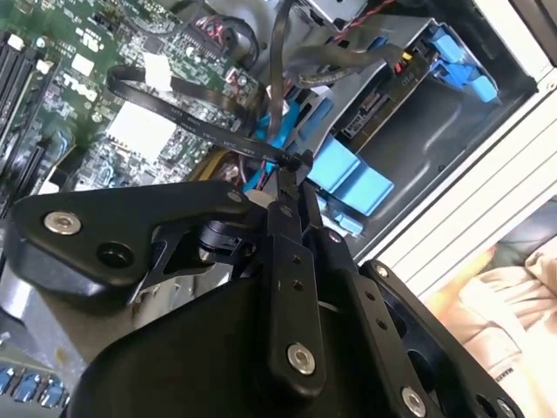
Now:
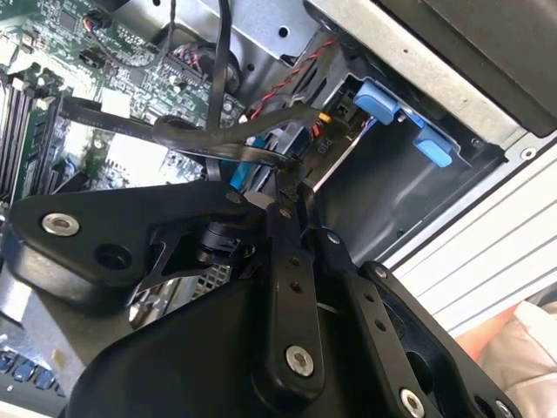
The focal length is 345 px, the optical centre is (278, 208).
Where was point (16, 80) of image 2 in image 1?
[13, 38]
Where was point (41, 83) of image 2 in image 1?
[40, 44]
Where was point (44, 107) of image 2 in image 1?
[44, 71]
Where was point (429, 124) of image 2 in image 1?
[477, 65]
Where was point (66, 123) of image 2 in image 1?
[60, 93]
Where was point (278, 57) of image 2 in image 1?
[332, 21]
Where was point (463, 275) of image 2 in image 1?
[426, 245]
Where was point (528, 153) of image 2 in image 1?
[552, 85]
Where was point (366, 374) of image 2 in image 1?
on the gripper
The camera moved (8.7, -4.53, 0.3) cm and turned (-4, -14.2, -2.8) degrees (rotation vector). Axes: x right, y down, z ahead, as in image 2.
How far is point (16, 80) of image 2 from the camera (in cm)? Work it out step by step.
Same point in image 1: (13, 38)
Lens distortion: small
With the camera's turn undone = (13, 38) rotated by (4, 14.2, 2.8) degrees = (131, 23)
Parallax in x = 131 - 16 = 115 px
Pixels from centre = 131 - 278 = -147 px
Depth = (focal length * move right - pixels from centre * move ahead) / parallax = (345 * 8.7 - (-147) * 0.3) / 115 = (3001.5 - (-44.1)) / 115 = 3045.6 / 115 = 26.5 cm
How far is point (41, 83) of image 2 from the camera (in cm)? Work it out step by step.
Same point in image 1: (40, 44)
Lens distortion: small
With the camera's turn undone = (40, 44) rotated by (4, 14.2, 2.8) degrees = (152, 27)
Parallax in x = 152 - 41 = 111 px
Pixels from centre = 152 - 278 = -126 px
Depth = (focal length * move right - pixels from centre * move ahead) / parallax = (345 * 8.7 - (-126) * 0.3) / 111 = (3001.5 - (-37.8)) / 111 = 3039.3 / 111 = 27.4 cm
